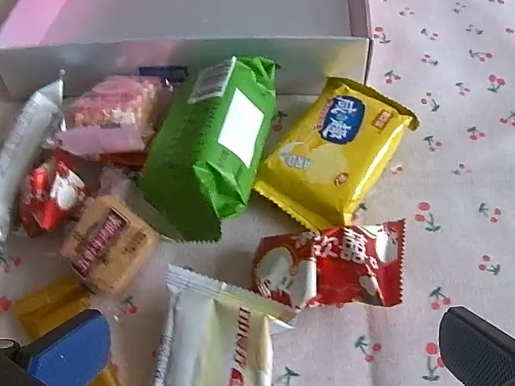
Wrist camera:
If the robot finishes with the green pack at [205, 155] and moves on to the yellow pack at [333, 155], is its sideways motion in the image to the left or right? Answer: right
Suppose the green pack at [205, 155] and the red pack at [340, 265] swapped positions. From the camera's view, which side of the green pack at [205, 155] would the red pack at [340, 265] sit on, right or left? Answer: left
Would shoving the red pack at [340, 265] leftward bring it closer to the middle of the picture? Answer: yes
